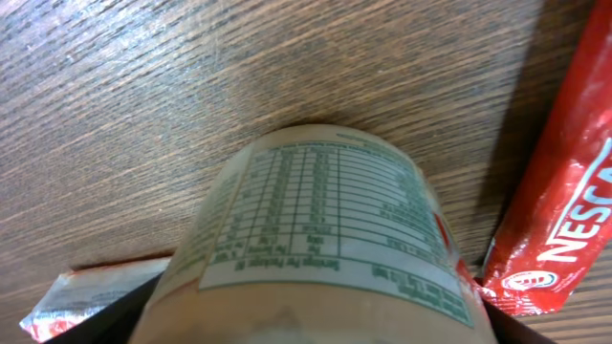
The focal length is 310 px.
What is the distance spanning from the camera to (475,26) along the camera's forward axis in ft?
0.222

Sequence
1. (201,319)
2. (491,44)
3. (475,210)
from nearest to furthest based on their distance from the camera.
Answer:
(201,319), (491,44), (475,210)

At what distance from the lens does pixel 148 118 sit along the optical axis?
0.089 meters

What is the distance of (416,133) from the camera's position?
83 millimetres

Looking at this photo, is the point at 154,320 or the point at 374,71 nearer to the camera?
the point at 154,320

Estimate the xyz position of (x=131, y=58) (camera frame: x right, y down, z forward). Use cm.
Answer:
(-4.4, -2.9, 7.9)

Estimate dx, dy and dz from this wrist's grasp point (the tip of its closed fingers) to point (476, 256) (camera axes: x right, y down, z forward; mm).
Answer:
(60, -5, 12)

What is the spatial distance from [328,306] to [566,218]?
0.072 m

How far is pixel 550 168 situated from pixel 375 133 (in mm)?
43

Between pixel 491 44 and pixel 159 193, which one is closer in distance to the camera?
pixel 491 44

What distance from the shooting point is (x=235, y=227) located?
6.1cm

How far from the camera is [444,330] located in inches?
1.88

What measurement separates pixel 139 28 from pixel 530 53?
9.2 centimetres

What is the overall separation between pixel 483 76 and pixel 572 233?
0.049 meters

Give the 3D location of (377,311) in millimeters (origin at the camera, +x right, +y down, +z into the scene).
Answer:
(11, 21, 46)

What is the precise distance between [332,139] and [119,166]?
0.071 metres

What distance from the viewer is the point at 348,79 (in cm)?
7.7

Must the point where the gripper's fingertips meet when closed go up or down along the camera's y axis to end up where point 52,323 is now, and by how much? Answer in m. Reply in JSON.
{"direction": "down", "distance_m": 0.022}

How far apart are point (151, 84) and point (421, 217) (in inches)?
2.99

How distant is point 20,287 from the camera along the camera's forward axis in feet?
0.487

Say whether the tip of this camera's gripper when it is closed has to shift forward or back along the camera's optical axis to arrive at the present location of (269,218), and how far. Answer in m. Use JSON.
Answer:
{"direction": "back", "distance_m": 0.035}

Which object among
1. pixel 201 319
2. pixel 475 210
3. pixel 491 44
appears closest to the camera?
pixel 201 319

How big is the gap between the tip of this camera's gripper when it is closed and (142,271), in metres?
0.067

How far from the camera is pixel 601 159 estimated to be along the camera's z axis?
0.224 feet

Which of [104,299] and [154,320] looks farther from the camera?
[104,299]

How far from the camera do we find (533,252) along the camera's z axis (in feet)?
0.285

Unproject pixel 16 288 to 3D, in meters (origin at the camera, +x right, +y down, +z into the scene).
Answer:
(-0.139, 0.057, 0.149)
